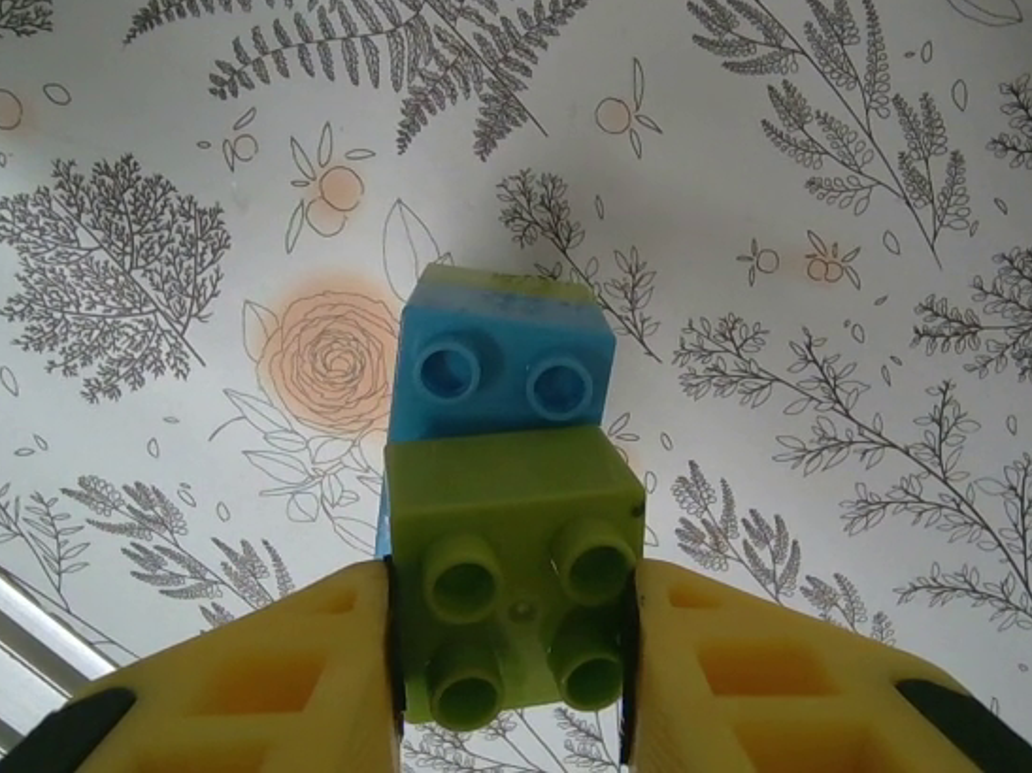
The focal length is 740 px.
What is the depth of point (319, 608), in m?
0.079
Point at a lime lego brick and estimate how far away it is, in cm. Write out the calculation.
Location: (516, 526)
Endpoints: (511, 432), (533, 704)
Span in the image = √((533 − 511)² + (704 − 432)²) = 273 px
Actual span ≈ 3.5 cm
Distance = focal length × actual span ÷ span in the image = 740 × 3.5 ÷ 273 = 9.5 cm
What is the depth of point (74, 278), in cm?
18.3
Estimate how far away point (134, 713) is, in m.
0.060
